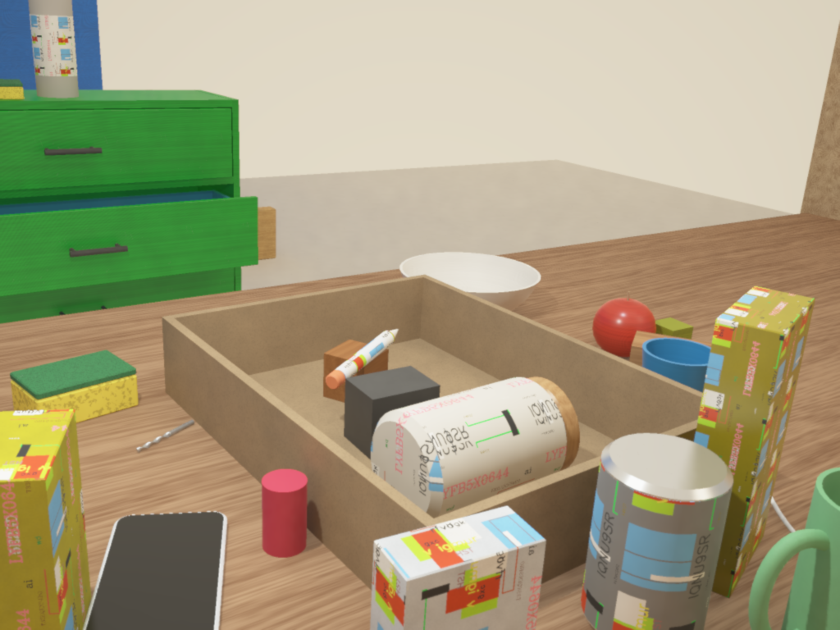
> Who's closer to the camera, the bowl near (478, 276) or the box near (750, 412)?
box
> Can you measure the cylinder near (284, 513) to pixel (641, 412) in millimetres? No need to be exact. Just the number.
323
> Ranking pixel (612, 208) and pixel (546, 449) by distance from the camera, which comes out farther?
pixel (612, 208)
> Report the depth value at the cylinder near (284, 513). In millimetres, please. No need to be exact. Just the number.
550
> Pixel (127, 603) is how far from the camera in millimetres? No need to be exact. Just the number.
498
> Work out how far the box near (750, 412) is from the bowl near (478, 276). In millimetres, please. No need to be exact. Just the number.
632
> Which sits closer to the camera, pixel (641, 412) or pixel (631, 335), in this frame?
pixel (641, 412)
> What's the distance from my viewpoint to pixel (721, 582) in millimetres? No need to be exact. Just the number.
546
